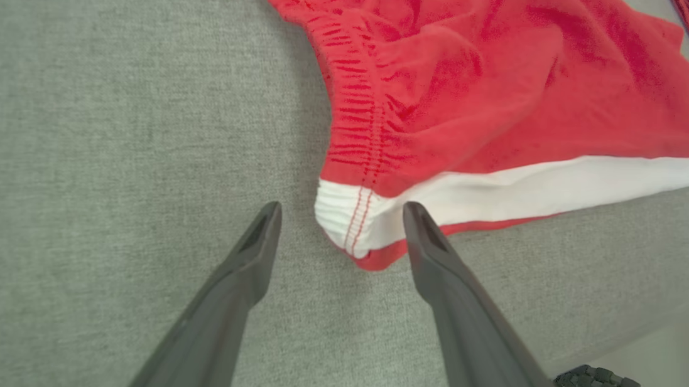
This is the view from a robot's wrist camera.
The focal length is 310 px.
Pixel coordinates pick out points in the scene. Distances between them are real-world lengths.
Question: From pixel (662, 298), how far is pixel (97, 153)?
Answer: 29cm

Question: Report the depth value at pixel (306, 11).
Answer: 12cm

Question: distance pixel (316, 3) and pixel (568, 138)
Answer: 14cm

Question: Estimate the camera's range to pixel (97, 153).
Answer: 10cm

Question: Checking: how far is pixel (316, 3) from my camera right now?
Answer: 12cm

Question: Which object lies further away from the lens, pixel (568, 138) or pixel (222, 58)?
Answer: Pixel (568, 138)

